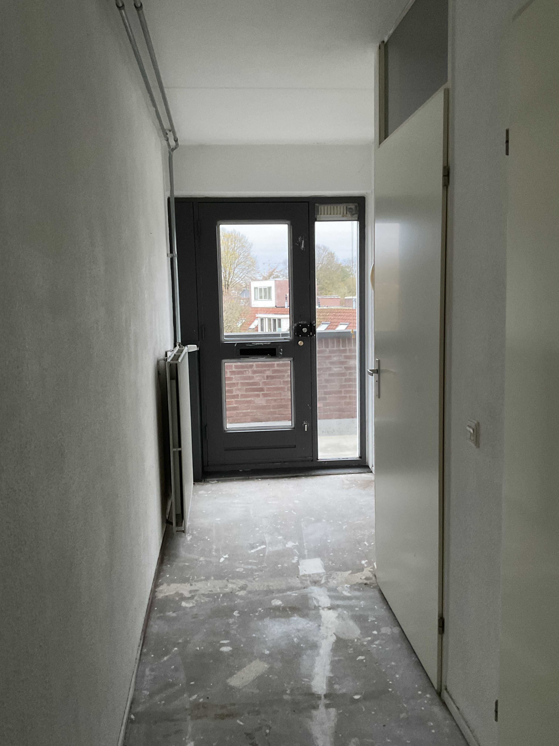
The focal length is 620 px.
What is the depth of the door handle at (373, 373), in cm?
280.7
